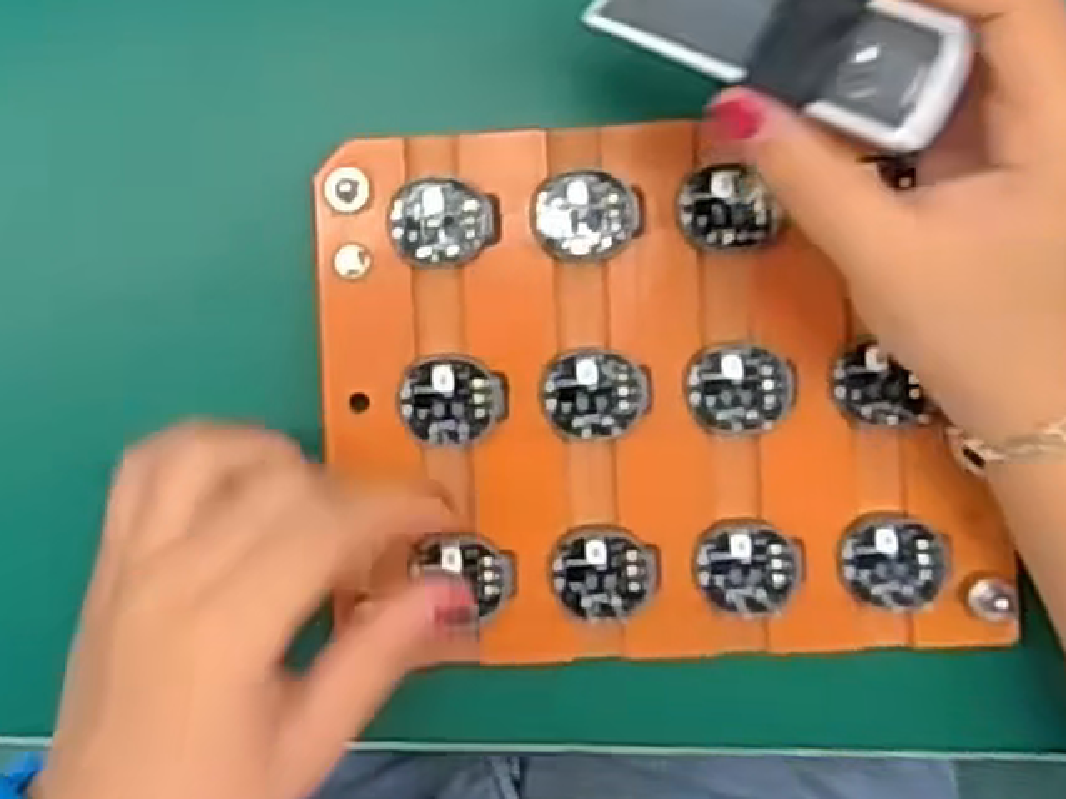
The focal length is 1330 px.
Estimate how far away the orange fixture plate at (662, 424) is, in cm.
37.3
